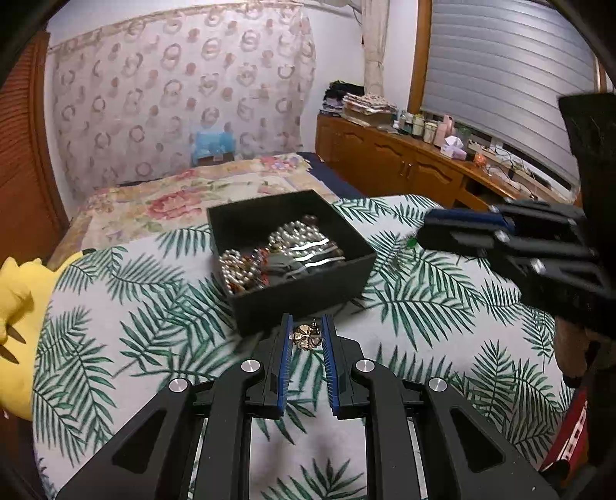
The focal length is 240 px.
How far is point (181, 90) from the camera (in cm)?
128.2
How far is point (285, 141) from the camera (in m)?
1.946
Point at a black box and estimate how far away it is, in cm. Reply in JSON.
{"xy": [308, 285], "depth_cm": 17.9}
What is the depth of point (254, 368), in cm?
7.7
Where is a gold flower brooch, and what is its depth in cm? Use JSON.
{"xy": [305, 335], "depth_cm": 12.7}
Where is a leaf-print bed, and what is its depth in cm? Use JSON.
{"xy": [127, 326], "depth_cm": 17.5}
